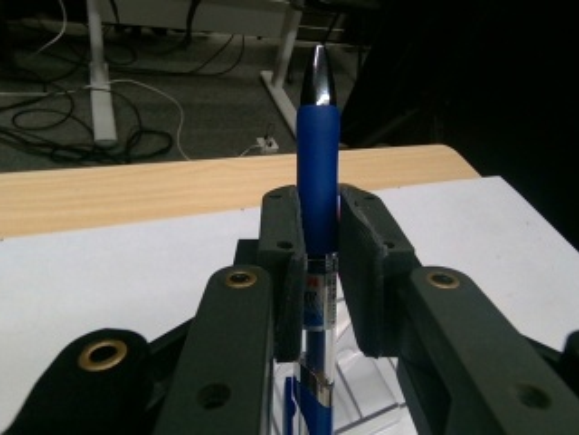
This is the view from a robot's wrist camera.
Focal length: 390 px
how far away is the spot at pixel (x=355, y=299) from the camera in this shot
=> It's about 9.1 centimetres away.
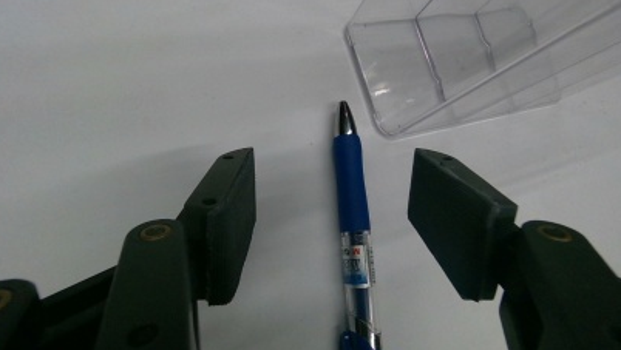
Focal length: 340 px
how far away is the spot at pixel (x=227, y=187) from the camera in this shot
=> It's about 7.8 centimetres away.
